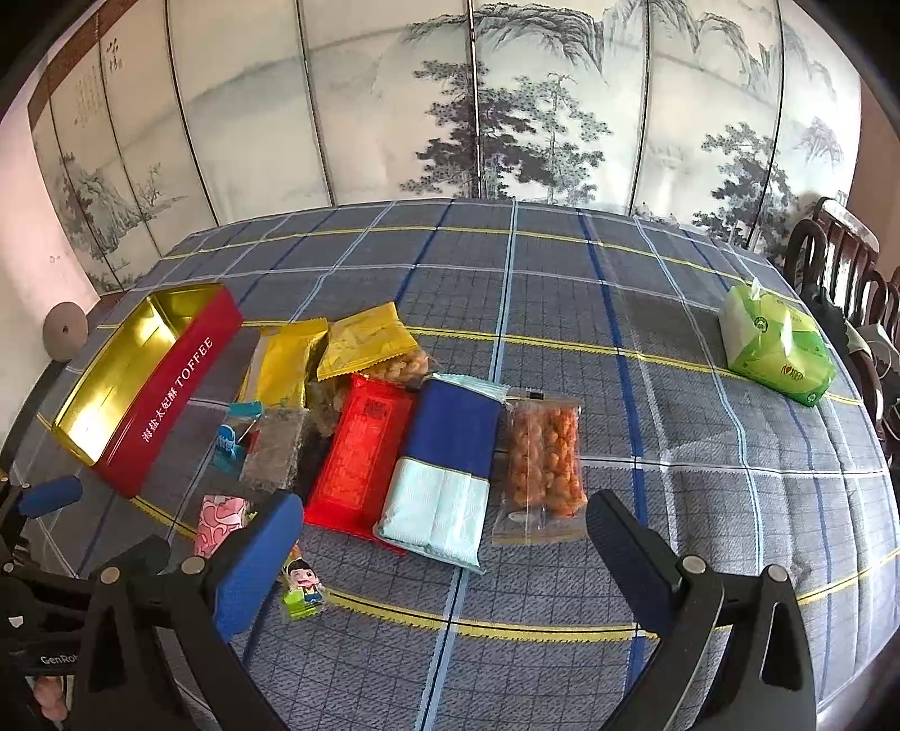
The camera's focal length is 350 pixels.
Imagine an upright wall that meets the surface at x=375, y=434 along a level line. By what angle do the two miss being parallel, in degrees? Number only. 72
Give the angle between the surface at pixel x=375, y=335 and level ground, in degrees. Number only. 1
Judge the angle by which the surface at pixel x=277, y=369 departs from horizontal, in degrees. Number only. 21
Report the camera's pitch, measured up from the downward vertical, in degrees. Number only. 44
